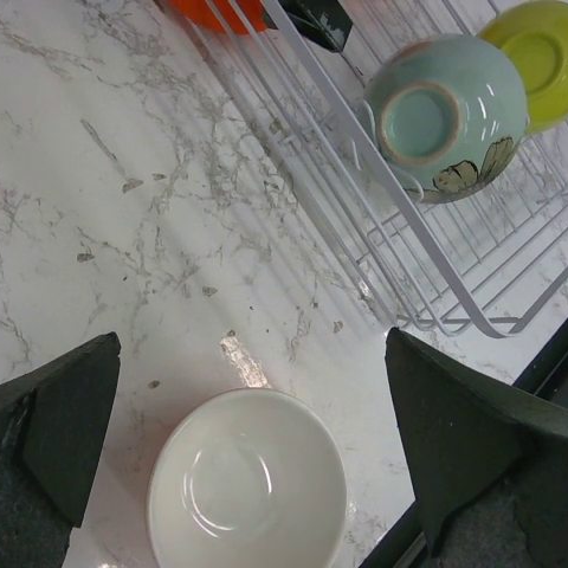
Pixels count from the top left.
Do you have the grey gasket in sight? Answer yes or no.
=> No
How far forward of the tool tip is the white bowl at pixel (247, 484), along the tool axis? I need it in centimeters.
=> 1.2
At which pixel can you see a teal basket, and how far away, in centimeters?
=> Not in frame
